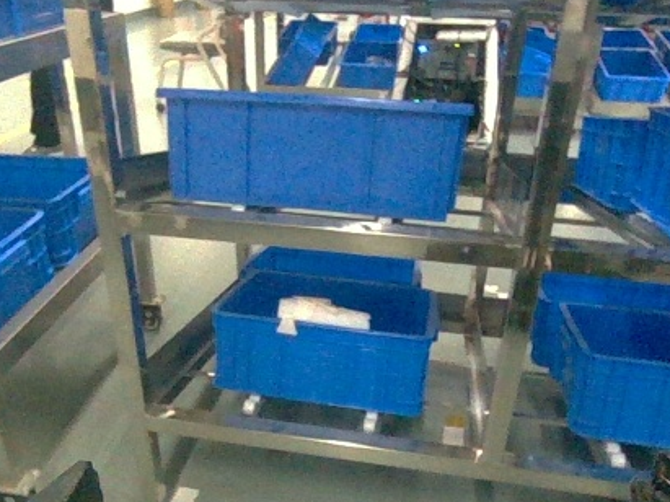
Next: the shelf at pixel (548, 240) or the surface at (502, 494), which is closer to the camera?
The shelf at pixel (548, 240) is closer to the camera.
Find the distance between the surface at (23, 297) and the shelf at pixel (548, 240).
The distance is about 1.02 m.
Tell me the distance between the camera and the surface at (251, 196).
The depth is 1.06 m.
The surface at (279, 292) from the surface at (338, 359), distance?
Somewhere around 0.34 m.
Looking at this photo, what's the depth of the surface at (7, 439)?
The camera is 1.23 m from the surface at (7, 439).
Estimate depth: the surface at (279, 292).
Close to 1.52 m.
How far does the surface at (338, 359) lie from the point of view of this shot?
Somewhere near 1.23 m.
